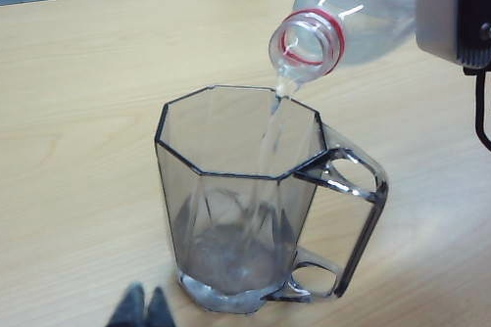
1. If we only count the gripper's forward direction, how far is the mug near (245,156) from the fingertips?
(A) 102 mm
(B) 149 mm
(C) 219 mm
(D) 69 mm
B
2. What translation, sideways and vertical only, points the jaws at the bottle?
(A) right: 84 mm, then down: 24 mm
(B) left: 84 mm, then down: 24 mm
(C) right: 84 mm, then up: 24 mm
(D) left: 84 mm, then up: 24 mm
C
3. I want to know how far the bottle is from the camera.
(A) 807 mm
(B) 410 mm
(C) 209 mm
(D) 106 mm
C
